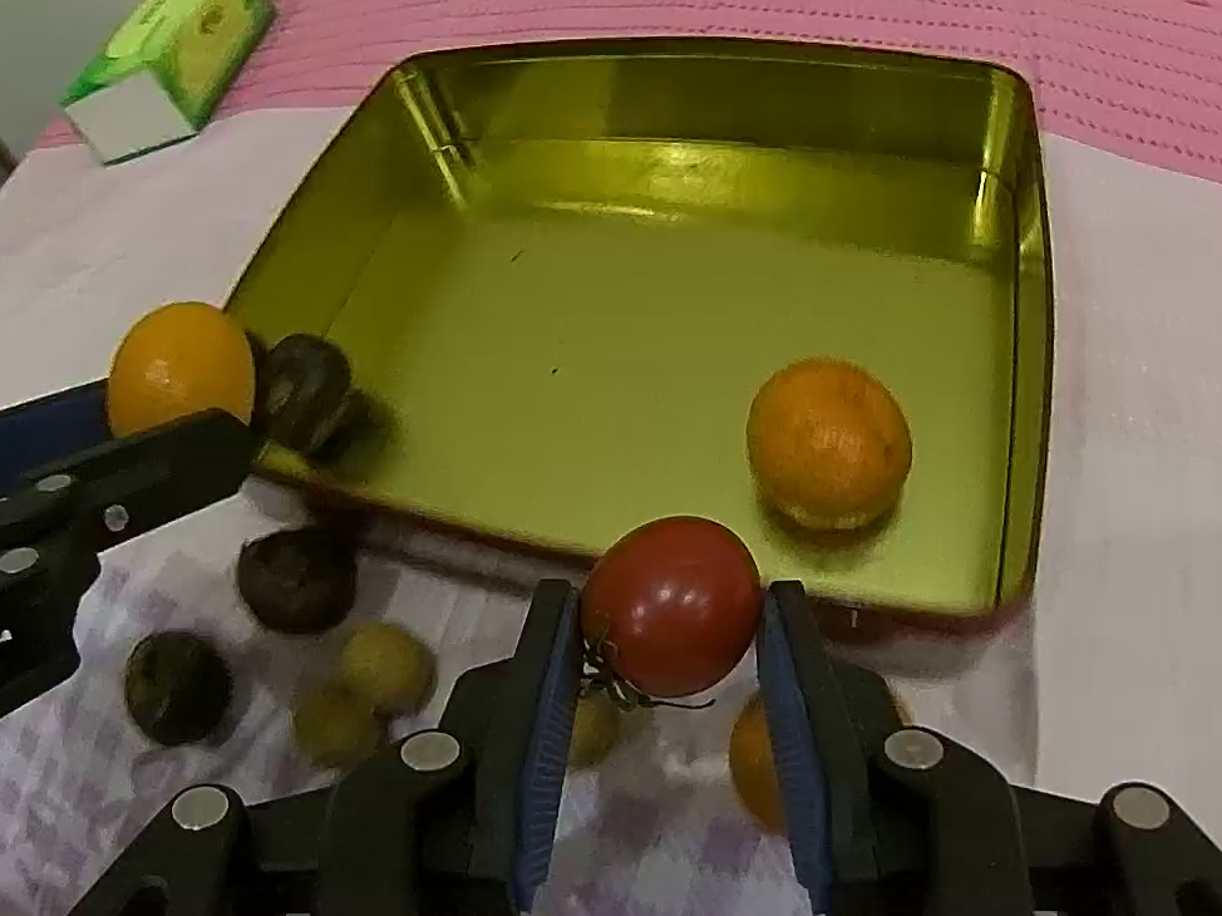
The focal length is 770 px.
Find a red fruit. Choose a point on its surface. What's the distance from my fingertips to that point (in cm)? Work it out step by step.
Where the fingertips would meet: at (670, 619), depth: about 12.9 cm
Red fruit: at (674, 597), depth: about 10.8 cm
Ahead = object depth - fingertip depth = 10.8 - 12.9 = -2.1 cm
Right of the fingertips: about 0.0 cm
Down from the fingertips: about -0.9 cm
Straight-line distance = sqrt(ahead^2 + right^2 + down^2) = sqrt((-2.1)^2 + 0.0^2 + (-0.9)^2) = 2.3 cm
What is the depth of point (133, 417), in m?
0.137
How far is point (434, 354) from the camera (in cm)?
25.2
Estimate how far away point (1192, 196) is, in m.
0.231
